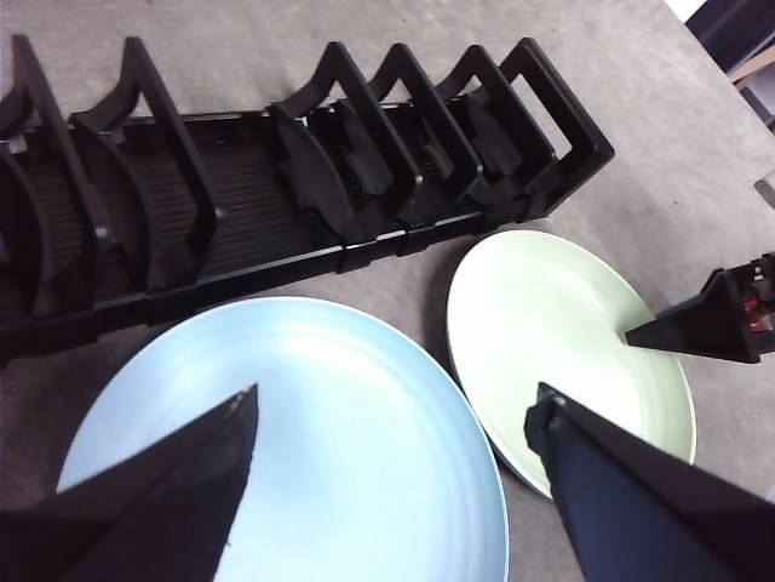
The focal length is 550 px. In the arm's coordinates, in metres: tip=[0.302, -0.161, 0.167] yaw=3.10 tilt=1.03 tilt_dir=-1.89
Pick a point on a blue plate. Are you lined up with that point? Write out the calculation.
Blue plate: pixel (375, 481)
Where the gripper would land if lowered vertically: (253, 535)
Error right in the image ≈ 0.059 m
Error up in the image ≈ 0.030 m
Image right, in the arm's axes = (cos(yaw), sin(yaw)) = (cos(3.10), sin(3.10)) = (-0.999, 0.042)
Image up, in the arm's axes = (-sin(yaw), cos(yaw)) = (-0.042, -0.999)
Move = error right * image right + error up * image up = 0.059 * (-0.999, 0.042) + 0.030 * (-0.042, -0.999) = (-0.060, -0.027) m
Goal = tip + move = (0.302, -0.161) + (-0.060, -0.027) = (0.242, -0.188) m
Distance to move = sqrt((-0.060)^2 + (-0.027)^2) = 0.066 m
Lined up (within 0.02 m)? 0.066 >= 0.02, so no
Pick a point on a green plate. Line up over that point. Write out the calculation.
Green plate: pixel (539, 312)
Where the gripper would land if lowered vertically: (253, 535)
Error right in the image ≈ 0.184 m
Error up in the image ≈ 0.167 m
Image right, in the arm's axes = (cos(yaw), sin(yaw)) = (cos(3.10), sin(3.10)) = (-0.999, 0.042)
Image up, in the arm's axes = (-sin(yaw), cos(yaw)) = (-0.042, -0.999)
Move = error right * image right + error up * image up = 0.184 * (-0.999, 0.042) + 0.167 * (-0.042, -0.999) = (-0.191, -0.159) m
Goal = tip + move = (0.302, -0.161) + (-0.191, -0.159) = (0.111, -0.320) m
Distance to move = sqrt((-0.191)^2 + (-0.159)^2) = 0.249 m
Lined up already (within 0.02 m)? 0.249 >= 0.02, so no
